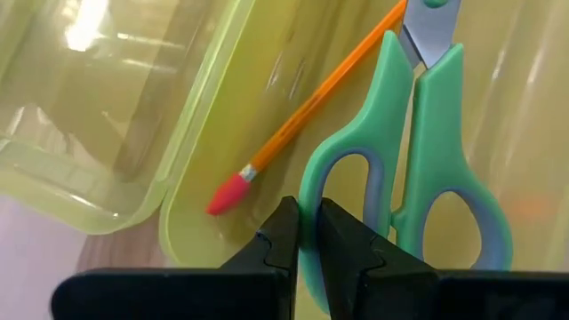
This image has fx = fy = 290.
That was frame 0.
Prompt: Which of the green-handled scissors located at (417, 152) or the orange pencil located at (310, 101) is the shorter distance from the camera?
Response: The green-handled scissors

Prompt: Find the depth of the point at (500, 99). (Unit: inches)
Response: 5.9 inches

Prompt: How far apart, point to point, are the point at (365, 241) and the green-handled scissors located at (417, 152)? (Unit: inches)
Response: 1.7 inches

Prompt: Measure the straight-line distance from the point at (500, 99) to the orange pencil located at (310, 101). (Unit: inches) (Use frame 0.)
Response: 4.0 inches

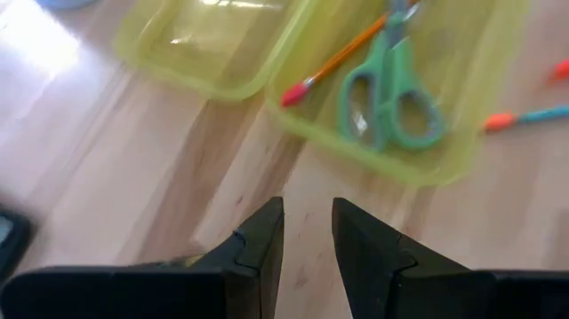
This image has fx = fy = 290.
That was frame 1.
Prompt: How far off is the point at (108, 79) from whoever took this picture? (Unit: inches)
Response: 9.6 inches

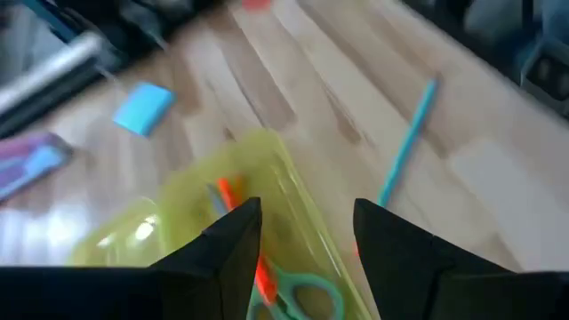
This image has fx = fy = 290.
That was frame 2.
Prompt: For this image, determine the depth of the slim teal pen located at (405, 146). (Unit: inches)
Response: 10.5 inches

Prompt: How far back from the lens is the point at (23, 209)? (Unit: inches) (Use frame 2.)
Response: 16.1 inches

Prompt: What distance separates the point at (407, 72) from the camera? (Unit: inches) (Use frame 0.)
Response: 3.8 inches

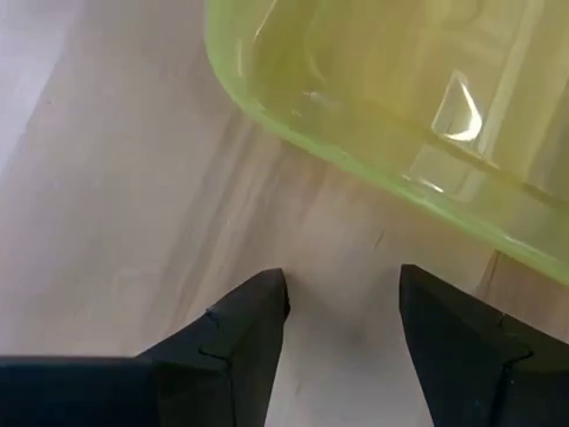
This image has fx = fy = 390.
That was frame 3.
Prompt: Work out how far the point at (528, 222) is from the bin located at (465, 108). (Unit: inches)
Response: 1.5 inches

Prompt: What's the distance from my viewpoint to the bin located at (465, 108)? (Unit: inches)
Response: 4.1 inches

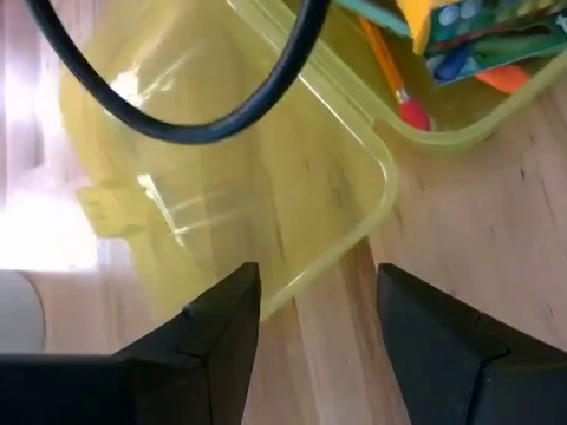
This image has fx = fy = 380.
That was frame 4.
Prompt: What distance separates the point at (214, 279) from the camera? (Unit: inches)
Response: 8.5 inches

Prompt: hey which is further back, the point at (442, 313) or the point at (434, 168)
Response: The point at (434, 168)

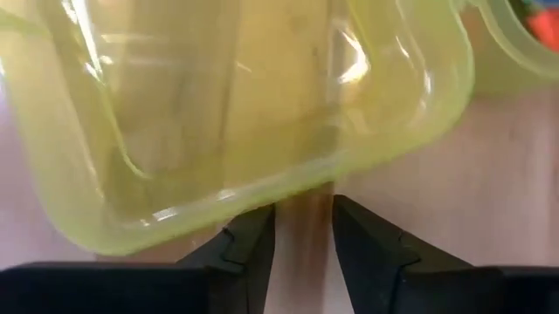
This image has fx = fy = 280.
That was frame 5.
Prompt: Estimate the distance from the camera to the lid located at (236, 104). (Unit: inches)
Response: 4.2 inches

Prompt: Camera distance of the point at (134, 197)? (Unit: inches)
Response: 4.1 inches

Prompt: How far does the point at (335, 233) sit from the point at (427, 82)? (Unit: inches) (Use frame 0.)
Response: 2.3 inches

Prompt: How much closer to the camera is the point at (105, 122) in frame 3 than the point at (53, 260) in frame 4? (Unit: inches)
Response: 6.6 inches

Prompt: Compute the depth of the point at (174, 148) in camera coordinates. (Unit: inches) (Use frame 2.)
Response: 14.3 inches

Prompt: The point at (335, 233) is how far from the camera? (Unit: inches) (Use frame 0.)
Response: 3.0 inches

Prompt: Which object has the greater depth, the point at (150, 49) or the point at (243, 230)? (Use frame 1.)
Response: The point at (150, 49)

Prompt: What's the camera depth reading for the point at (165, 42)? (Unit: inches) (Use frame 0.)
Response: 6.1 inches

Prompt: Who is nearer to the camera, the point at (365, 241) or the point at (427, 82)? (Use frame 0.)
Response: The point at (365, 241)

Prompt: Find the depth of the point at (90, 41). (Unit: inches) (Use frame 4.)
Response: 11.2 inches

